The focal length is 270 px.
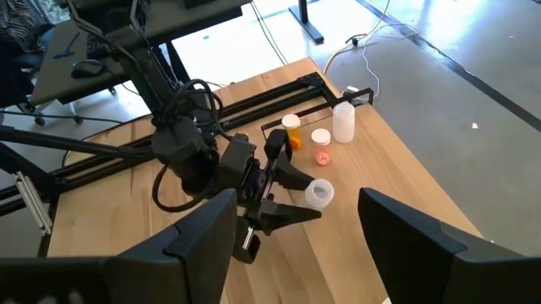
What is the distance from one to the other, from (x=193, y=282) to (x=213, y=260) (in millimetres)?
14

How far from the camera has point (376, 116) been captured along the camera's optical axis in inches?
18.52

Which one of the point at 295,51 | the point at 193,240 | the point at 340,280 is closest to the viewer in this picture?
the point at 193,240

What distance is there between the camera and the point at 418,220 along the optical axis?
0.076 m

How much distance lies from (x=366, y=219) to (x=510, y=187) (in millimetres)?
1718

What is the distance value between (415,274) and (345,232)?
0.302 metres

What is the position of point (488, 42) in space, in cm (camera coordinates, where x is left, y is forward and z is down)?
(-161.5, 206.3, -83.6)

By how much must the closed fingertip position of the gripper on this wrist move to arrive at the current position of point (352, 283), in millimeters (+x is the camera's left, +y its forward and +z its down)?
(-79, 211, 136)

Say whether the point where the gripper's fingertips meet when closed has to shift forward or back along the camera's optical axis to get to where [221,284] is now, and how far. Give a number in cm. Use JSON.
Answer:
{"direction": "back", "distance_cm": 2.4}

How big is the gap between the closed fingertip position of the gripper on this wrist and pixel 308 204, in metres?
0.285

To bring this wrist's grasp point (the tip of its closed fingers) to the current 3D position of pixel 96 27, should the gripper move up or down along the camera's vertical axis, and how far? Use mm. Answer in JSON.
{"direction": "up", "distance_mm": 166}

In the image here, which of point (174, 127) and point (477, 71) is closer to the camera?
point (174, 127)

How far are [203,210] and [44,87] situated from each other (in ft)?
3.640

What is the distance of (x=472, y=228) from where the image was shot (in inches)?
13.15

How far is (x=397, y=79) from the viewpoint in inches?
77.93

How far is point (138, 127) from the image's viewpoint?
779 mm

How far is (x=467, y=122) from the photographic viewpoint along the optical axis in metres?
1.652

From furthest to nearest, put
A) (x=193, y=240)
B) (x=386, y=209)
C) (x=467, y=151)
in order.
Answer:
(x=467, y=151) → (x=386, y=209) → (x=193, y=240)

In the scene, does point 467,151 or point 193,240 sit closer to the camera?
point 193,240

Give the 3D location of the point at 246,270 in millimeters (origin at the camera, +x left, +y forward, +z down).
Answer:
(54, 491, 214)

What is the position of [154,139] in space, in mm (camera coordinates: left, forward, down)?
(163, 364, -17)

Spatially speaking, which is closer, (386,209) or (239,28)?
(386,209)

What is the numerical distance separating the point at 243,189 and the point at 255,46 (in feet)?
7.941

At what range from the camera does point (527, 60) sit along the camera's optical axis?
6.196 feet

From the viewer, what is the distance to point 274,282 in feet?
1.549

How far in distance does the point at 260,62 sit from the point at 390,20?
124.6 cm

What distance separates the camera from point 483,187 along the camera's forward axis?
1.391m
